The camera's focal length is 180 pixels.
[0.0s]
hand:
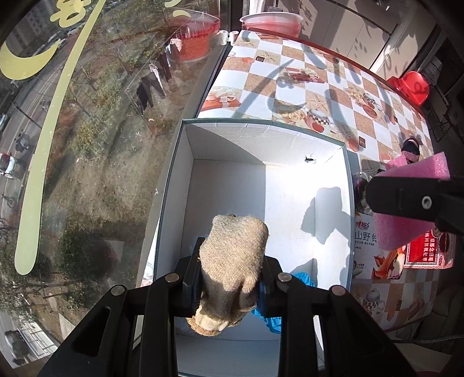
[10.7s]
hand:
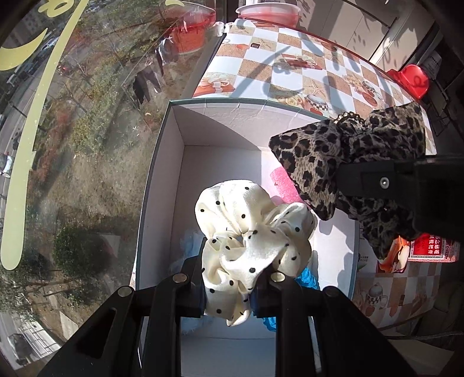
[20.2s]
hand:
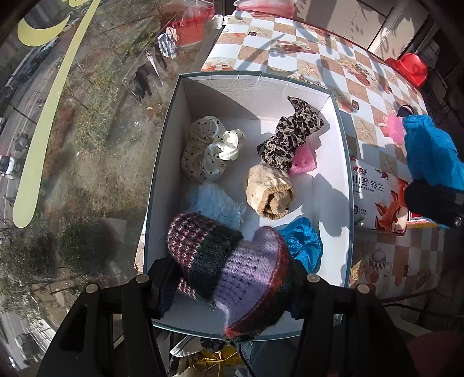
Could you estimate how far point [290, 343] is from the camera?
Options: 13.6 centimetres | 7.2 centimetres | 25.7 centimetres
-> 25.7 centimetres
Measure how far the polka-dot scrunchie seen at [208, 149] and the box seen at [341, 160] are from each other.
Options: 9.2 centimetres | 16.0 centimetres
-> 16.0 centimetres
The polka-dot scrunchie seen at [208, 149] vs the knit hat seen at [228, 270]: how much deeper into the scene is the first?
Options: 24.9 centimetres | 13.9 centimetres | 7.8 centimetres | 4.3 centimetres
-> 13.9 centimetres
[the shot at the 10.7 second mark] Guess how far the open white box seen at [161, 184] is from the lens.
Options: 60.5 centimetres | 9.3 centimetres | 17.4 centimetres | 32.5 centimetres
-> 17.4 centimetres
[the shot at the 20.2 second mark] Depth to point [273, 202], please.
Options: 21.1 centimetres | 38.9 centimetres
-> 21.1 centimetres
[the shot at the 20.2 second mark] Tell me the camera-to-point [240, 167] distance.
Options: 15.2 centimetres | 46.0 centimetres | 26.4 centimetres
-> 26.4 centimetres
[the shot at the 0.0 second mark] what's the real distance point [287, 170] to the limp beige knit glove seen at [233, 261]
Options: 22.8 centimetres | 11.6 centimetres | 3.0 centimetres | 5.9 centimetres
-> 22.8 centimetres
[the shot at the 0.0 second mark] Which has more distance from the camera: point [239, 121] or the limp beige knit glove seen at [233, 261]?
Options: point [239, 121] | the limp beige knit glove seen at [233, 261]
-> point [239, 121]
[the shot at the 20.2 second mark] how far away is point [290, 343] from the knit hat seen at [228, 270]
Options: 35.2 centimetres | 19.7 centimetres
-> 35.2 centimetres
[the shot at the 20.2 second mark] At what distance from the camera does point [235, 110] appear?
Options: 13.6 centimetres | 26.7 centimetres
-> 26.7 centimetres
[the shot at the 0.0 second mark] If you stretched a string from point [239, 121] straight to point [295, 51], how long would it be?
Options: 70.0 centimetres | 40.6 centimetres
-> 40.6 centimetres
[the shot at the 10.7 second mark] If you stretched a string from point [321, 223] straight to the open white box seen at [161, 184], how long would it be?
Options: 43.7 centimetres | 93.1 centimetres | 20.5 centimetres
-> 20.5 centimetres
